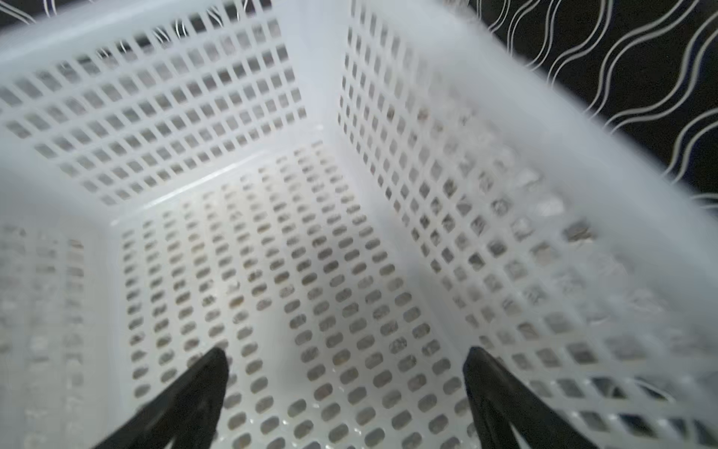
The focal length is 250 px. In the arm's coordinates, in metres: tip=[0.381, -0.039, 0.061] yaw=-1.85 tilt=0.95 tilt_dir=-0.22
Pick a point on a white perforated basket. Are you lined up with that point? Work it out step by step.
White perforated basket: pixel (175, 117)
Going straight down, the gripper lands at: (358, 363)
Offset right in the picture ≈ -0.144 m
Offset up in the picture ≈ 0.161 m
Picture right, in the arm's axes = (cos(yaw), sin(yaw)) = (cos(-1.85), sin(-1.85)) = (-0.276, -0.961)
Picture up, in the arm's axes = (-sin(yaw), cos(yaw)) = (0.961, -0.276)
Move = offset right * picture right + offset up * picture up = -0.144 * (-0.276, -0.961) + 0.161 * (0.961, -0.276) = (0.194, 0.094) m
Goal = tip + move = (0.381, -0.039) + (0.194, 0.094) = (0.575, 0.055) m
Length of the move = sqrt(0.194^2 + 0.094^2) = 0.216 m
Lined up (within 0.02 m)? 0.216 >= 0.02, so no
